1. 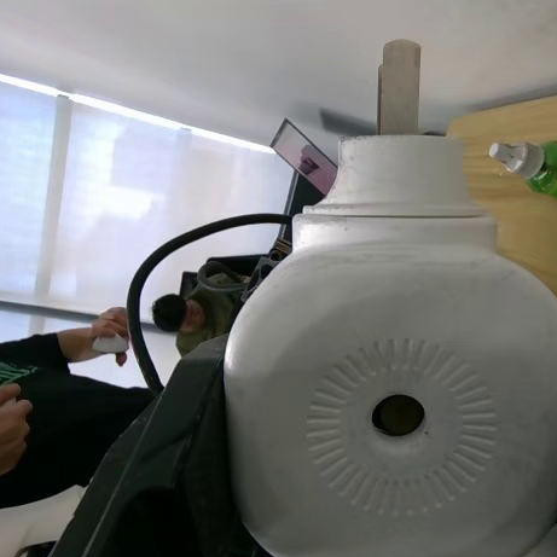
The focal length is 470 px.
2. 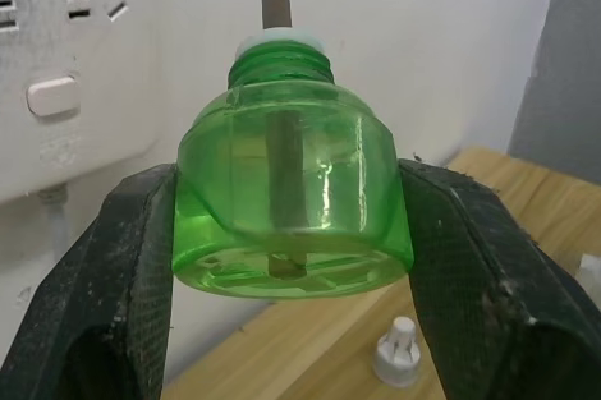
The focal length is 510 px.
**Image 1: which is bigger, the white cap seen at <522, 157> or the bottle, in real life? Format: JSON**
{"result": "bottle"}

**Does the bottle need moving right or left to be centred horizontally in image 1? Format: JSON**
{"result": "left"}

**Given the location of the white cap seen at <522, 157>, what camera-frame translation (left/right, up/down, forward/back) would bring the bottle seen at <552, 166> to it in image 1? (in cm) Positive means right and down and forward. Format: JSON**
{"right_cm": -2.6, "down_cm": -0.6, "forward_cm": -0.3}

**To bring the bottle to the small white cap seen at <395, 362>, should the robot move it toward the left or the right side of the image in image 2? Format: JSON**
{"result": "right"}

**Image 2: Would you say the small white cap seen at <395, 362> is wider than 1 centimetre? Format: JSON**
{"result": true}

